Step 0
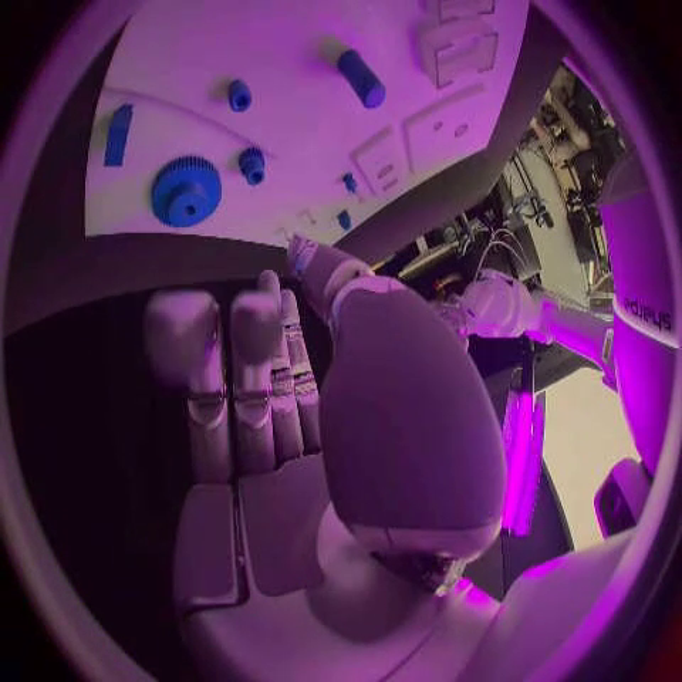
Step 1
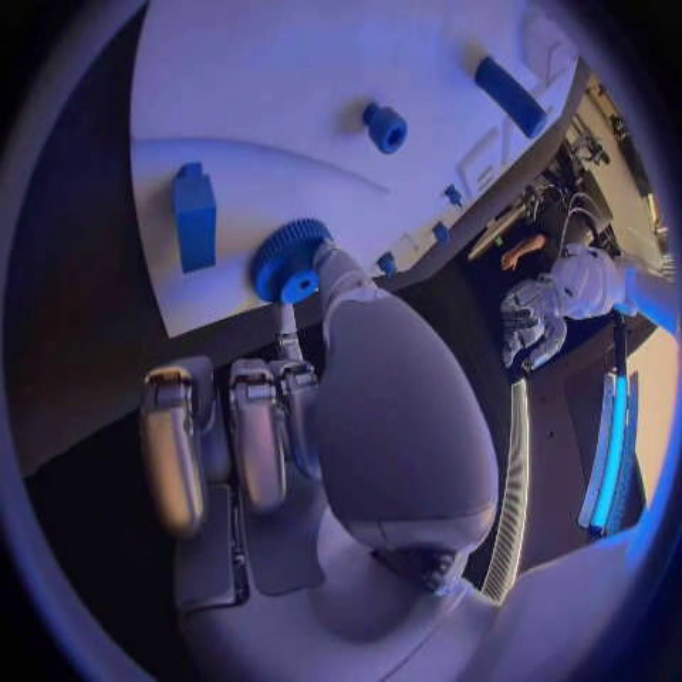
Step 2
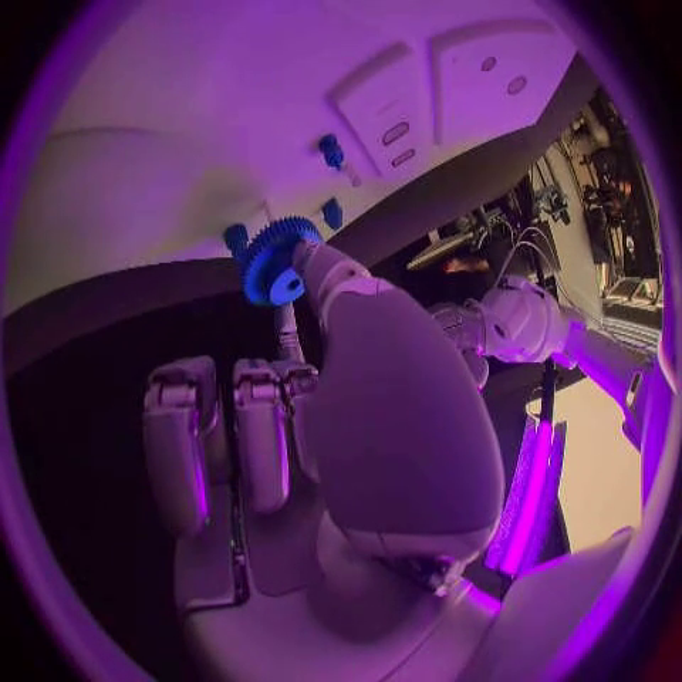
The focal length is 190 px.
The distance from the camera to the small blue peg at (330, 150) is 108mm.
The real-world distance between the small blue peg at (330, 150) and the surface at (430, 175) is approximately 173mm.
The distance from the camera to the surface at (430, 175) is 201mm.
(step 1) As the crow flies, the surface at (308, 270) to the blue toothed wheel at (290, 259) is 13mm.
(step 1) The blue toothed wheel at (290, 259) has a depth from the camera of 106mm.
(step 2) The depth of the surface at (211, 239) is 142mm.
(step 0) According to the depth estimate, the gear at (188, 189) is 100mm from the camera.
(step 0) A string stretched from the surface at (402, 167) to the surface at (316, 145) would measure 143mm.
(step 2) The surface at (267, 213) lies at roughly 146mm from the camera.
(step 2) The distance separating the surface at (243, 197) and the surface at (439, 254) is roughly 1625mm.
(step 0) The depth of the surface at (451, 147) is 197mm.
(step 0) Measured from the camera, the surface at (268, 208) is 199mm away.
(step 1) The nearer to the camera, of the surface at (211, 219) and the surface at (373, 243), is the surface at (211, 219).
